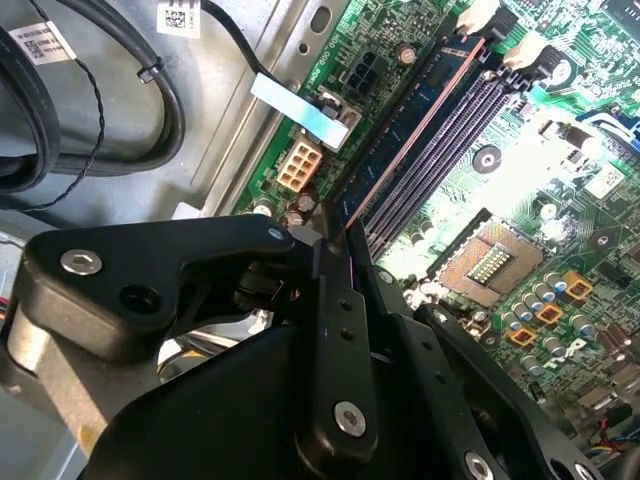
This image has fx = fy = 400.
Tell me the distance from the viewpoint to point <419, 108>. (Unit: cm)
13.0
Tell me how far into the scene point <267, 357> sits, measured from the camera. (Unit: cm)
7.7
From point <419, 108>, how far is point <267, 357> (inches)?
3.7
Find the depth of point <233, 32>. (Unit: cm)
13.8
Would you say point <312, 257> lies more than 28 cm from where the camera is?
Nope.
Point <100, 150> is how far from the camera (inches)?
6.7
